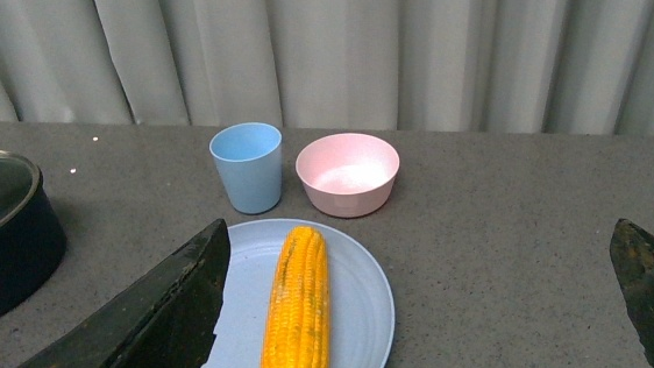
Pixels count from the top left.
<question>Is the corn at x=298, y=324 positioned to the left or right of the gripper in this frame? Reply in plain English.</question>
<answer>The corn at x=298, y=324 lies to the gripper's left.</answer>
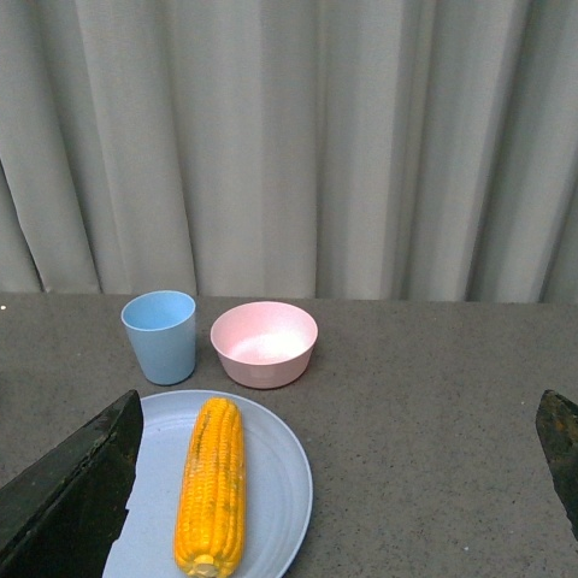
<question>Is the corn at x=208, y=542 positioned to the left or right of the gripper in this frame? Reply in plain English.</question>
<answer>The corn at x=208, y=542 lies to the gripper's left.</answer>
